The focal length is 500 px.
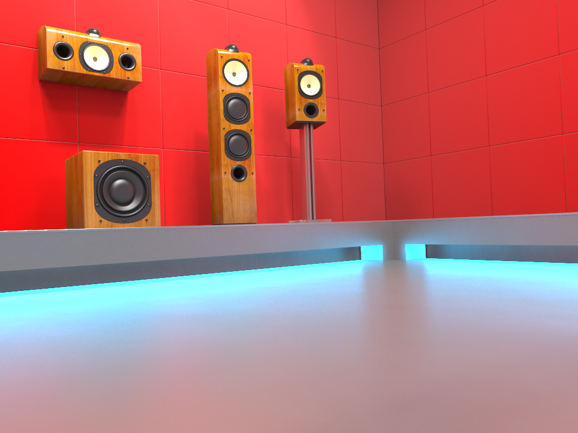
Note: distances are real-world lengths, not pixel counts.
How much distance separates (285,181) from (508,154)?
5.11 ft

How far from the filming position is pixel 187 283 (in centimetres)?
219

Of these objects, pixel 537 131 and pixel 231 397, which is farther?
pixel 537 131

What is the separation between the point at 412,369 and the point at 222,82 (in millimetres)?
2339

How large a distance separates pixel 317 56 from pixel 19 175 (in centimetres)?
233

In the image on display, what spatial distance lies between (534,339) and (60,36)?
2598mm

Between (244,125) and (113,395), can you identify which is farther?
(244,125)

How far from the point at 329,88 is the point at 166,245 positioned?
2231 mm

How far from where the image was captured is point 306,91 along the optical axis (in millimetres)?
3156

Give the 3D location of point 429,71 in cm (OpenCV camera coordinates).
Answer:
(110, -114, 392)

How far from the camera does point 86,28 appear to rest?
2.89 m

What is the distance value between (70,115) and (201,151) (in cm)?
82

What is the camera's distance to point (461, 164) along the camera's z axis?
3.70 meters

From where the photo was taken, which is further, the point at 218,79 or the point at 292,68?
the point at 292,68

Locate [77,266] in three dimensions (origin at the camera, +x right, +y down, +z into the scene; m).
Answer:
(-0.95, 0.23, 2.25)

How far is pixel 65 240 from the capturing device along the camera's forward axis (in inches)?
80.3

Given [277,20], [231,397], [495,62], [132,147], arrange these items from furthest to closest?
[277,20], [495,62], [132,147], [231,397]

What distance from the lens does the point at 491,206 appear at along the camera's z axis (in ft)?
11.5

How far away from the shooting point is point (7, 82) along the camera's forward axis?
2.64 meters

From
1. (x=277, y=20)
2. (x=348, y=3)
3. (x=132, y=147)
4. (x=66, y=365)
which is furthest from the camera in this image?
(x=348, y=3)

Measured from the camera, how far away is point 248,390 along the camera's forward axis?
0.71 meters

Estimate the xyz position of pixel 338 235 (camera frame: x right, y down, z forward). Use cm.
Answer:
(29, 11, 292)

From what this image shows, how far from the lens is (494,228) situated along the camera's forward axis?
263 centimetres
